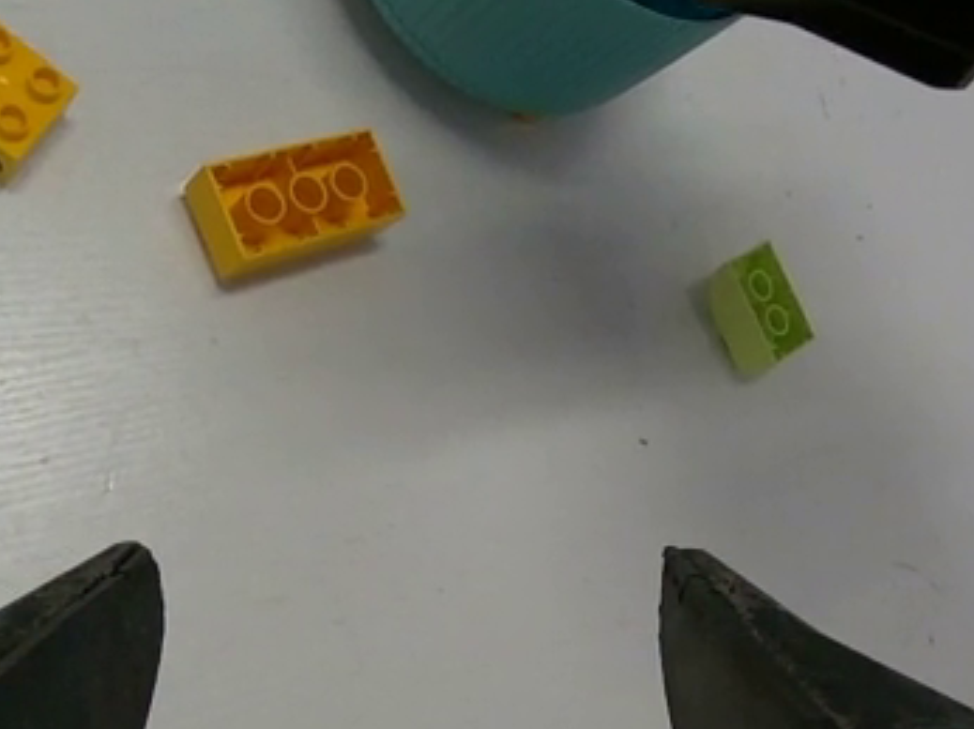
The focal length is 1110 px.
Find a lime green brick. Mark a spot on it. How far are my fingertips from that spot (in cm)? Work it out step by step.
Where the fingertips would meet: at (406, 571), depth ≈ 14.9 cm
Lime green brick: at (758, 316), depth ≈ 45.9 cm
Forward = object depth − fingertip depth = 45.9 − 14.9 = 31.0 cm
Right of the fingertips ≈ 13.5 cm
Down from the fingertips ≈ -7.1 cm
Straight-line distance = √(forward² + right² + down²) = √(31.0² + 13.5² + (-7.1)²) = 34.5 cm
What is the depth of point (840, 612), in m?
0.481
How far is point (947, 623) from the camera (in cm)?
52.2
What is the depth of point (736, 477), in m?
0.463
